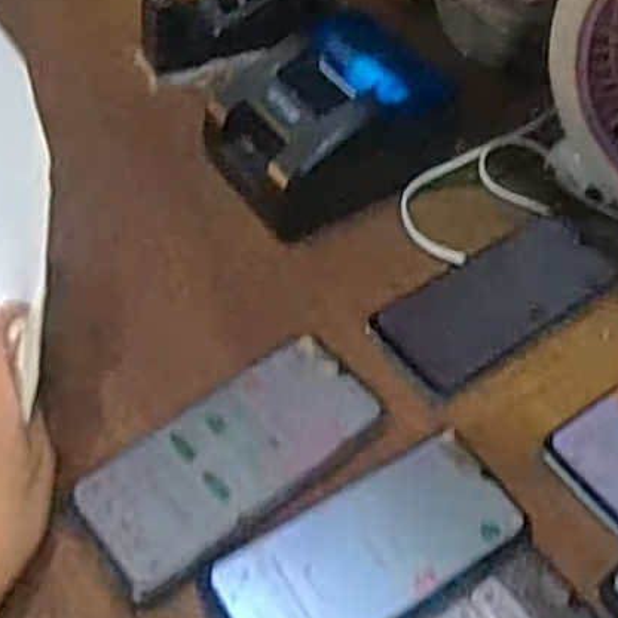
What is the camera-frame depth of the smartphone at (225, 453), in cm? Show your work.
Edges: (101, 553), (357, 378)
Actual size across the view ≈ 17.1 cm
Apparent size = sqrt((357 - 101)^2 + (553 - 378)^2) = 310 px
Focal length ≈ 960 px
Depth = focal length * actual size / apparent size = 960 * 17.1 / 310 = 53.0 cm
